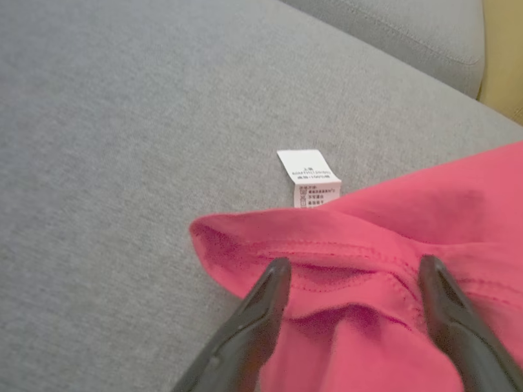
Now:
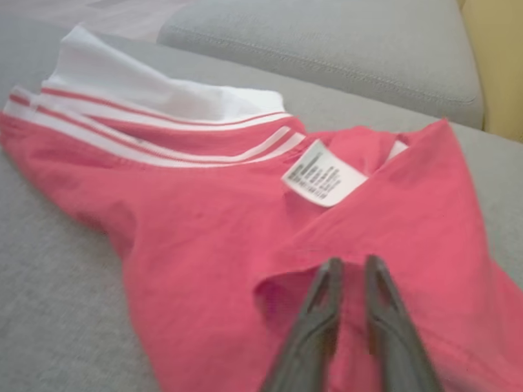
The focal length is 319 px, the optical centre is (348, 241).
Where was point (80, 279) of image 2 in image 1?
[43, 220]
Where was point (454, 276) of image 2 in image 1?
hidden
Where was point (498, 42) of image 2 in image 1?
[511, 2]
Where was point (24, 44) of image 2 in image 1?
out of view
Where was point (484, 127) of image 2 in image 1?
[479, 96]
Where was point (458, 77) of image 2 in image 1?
[464, 35]
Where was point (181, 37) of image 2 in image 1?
out of view
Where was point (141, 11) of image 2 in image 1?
out of view
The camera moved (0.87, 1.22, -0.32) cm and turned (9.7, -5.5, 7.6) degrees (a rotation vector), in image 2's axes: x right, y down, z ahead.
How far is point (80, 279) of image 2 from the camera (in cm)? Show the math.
Match in image 1: (43, 220)
Lens distortion: too large to triangulate
Depth by eye ≈ 13.4 cm
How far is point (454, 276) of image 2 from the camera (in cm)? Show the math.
Match in image 1: hidden, so can't triangulate
Depth by eye ≈ 11.3 cm
